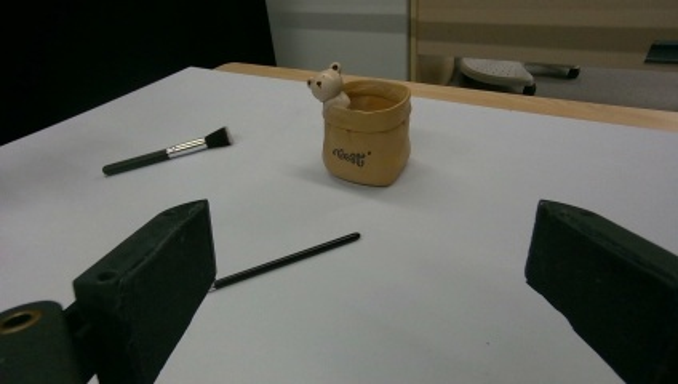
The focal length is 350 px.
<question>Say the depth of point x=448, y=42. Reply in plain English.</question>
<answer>It's about 1413 millimetres away.</answer>
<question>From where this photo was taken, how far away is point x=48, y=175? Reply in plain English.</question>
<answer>Close to 408 millimetres.</answer>
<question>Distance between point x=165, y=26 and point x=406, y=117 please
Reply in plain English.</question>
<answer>Looks like 1430 millimetres.</answer>
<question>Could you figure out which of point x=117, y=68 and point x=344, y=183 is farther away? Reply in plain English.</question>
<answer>point x=117, y=68</answer>
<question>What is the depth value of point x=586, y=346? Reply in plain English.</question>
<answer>I'd estimate 189 millimetres.</answer>
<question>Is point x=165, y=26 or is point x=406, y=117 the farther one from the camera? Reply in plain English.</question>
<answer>I'd go with point x=165, y=26.</answer>
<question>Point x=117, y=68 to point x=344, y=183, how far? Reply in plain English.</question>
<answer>They're about 1293 millimetres apart.</answer>
